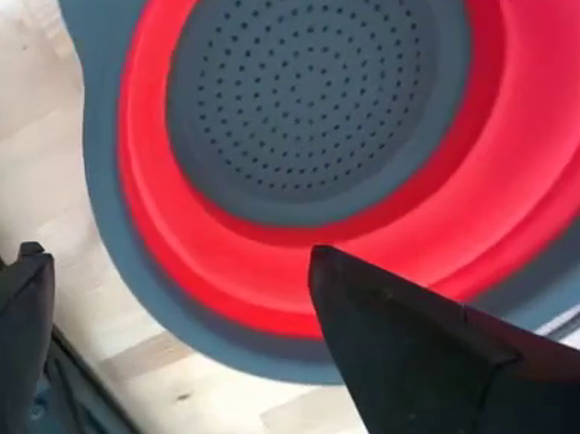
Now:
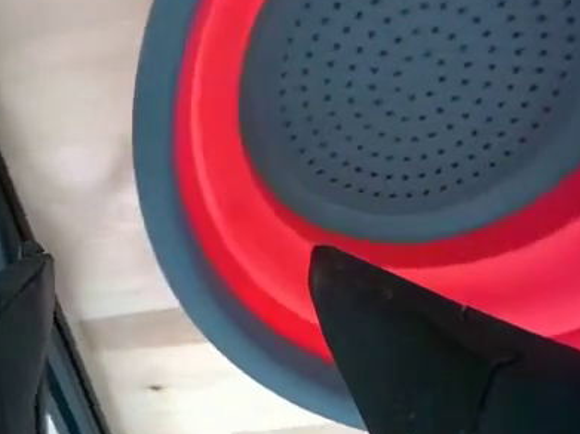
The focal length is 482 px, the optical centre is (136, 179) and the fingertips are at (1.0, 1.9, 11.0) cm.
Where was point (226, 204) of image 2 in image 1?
[177, 227]
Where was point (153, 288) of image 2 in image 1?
[144, 317]
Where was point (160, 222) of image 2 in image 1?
[126, 257]
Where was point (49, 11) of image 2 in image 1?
out of view
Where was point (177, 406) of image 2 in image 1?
[207, 407]
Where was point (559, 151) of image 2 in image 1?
[426, 130]
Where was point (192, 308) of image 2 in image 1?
[170, 324]
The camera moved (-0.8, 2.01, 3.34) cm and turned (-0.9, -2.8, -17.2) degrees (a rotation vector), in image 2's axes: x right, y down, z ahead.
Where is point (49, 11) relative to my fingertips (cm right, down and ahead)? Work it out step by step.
In image 1: out of view, so can't triangulate
Depth ≈ 19.0 cm
Right of the camera = (x − centre x) × depth ÷ focal length = (49 − 136) × 19.0 ÷ 482 = -3.4 cm
Down from the camera = (y − centre y) × depth ÷ focal length = (11 − 179) × 19.0 ÷ 482 = -6.6 cm
Offset = (right, down, depth) − fingertips = (-3.4, -6.6, 19.0) − (1.0, 1.9, 11.0) = (-4.4, -8.5, 8.0) cm
Would the fingertips close on that exact spot? no
